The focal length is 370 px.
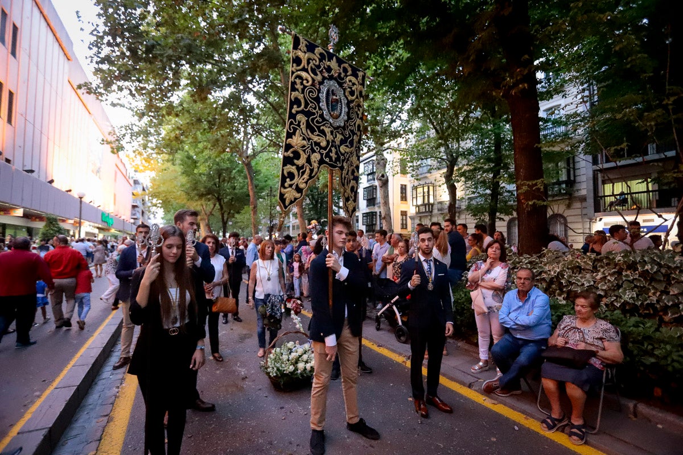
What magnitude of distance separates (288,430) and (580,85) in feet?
31.8

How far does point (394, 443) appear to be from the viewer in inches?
131

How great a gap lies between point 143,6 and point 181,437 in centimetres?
1048

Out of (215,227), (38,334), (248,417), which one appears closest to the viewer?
(248,417)

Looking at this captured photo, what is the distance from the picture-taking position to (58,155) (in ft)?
80.7

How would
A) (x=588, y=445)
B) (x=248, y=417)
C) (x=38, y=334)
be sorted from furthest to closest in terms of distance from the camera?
(x=38, y=334)
(x=248, y=417)
(x=588, y=445)

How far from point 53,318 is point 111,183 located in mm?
47164

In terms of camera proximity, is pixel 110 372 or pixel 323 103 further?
pixel 110 372

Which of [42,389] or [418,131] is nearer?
[42,389]

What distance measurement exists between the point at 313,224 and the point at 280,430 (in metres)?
4.22

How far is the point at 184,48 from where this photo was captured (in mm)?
10109

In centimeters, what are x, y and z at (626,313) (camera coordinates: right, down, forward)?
(342, 103, 439)

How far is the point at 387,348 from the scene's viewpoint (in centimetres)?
618

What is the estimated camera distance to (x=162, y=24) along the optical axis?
9664mm

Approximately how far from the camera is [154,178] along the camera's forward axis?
32.4 m

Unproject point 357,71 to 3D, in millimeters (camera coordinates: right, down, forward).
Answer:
(185, -1778, 4164)

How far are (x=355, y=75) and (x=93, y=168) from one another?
4157cm

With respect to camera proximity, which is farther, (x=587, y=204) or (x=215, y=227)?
(x=215, y=227)

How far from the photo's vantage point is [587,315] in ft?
12.4

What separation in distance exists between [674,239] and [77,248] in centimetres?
2549

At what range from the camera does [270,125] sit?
19.4 meters

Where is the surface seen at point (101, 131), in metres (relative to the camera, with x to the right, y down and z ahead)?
(-26.37, -10.54, 40.22)

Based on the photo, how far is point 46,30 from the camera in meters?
21.9
